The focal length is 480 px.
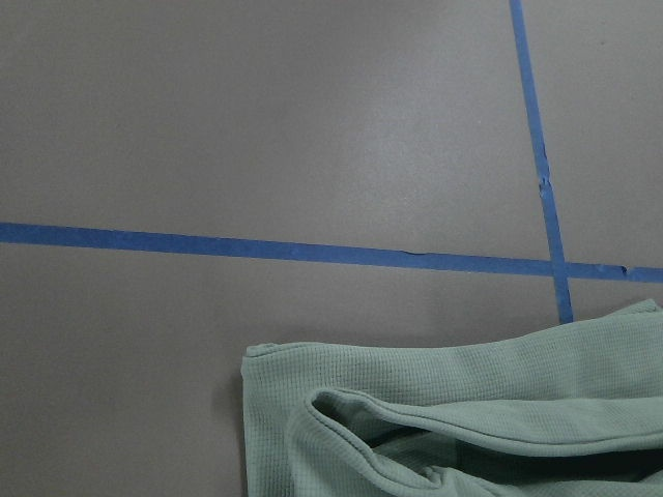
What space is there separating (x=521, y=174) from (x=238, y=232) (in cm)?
18.5

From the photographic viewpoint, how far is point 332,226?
0.27 m

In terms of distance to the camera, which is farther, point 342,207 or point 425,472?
point 342,207

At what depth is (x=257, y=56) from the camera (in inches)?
11.66

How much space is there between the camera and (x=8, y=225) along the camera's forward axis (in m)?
0.24

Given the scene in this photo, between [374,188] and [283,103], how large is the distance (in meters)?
0.08

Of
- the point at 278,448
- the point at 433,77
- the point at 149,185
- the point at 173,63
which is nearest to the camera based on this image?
the point at 278,448

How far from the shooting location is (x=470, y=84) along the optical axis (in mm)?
326

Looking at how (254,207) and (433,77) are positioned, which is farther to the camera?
(433,77)

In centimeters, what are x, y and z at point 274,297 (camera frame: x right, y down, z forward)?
(-3.0, 2.4, 25.2)

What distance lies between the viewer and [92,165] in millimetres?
255

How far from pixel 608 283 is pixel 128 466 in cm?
28.9

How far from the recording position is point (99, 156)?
257 millimetres

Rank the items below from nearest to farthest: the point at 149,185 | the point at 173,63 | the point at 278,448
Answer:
the point at 278,448
the point at 149,185
the point at 173,63

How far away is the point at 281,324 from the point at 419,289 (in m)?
0.08

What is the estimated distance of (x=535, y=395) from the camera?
0.26 metres

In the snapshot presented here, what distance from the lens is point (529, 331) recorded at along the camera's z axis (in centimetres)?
27.8

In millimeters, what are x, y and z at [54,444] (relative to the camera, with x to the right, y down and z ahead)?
(-123, 86, 213)

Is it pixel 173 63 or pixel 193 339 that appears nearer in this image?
pixel 193 339

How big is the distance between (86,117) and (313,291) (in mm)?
156

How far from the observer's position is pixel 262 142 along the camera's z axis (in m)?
0.28

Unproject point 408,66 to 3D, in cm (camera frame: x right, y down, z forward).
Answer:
(5.1, -12.2, 31.9)

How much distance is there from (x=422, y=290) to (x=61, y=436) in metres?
0.19
